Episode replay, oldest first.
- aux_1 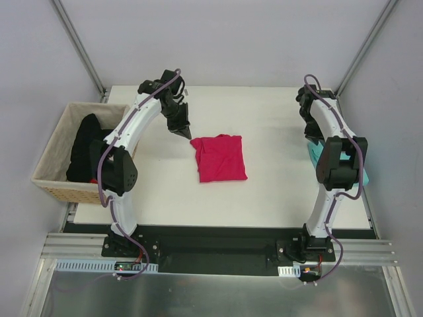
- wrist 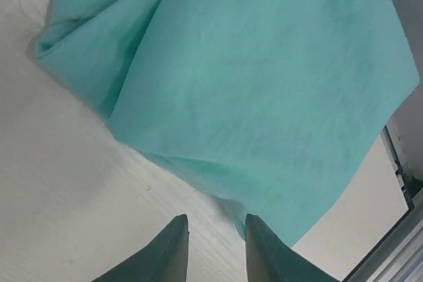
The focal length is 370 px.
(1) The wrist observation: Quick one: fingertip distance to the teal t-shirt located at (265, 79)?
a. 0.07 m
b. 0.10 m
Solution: b
